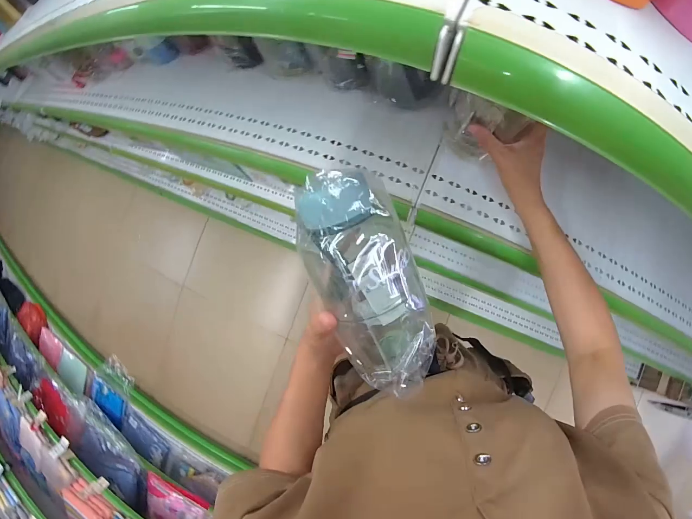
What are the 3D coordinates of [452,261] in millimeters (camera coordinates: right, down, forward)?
(264, 3, 802)

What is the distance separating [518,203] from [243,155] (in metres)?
0.396

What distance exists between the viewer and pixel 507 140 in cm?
32.8

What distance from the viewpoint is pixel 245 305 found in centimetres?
172.2

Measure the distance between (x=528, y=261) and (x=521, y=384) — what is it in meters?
0.215

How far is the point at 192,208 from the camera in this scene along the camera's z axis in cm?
143.1

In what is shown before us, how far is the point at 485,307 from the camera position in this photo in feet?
3.710

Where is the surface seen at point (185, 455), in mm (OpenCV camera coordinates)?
(-734, 845, 1161)

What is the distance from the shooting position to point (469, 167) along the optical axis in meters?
0.432

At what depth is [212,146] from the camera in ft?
1.672

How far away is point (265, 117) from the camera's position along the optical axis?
48.2cm

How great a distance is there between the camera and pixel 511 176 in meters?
0.335

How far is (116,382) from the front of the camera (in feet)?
4.258

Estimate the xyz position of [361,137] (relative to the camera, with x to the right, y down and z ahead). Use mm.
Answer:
(19, -176, 457)

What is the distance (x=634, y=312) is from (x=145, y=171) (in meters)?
1.874
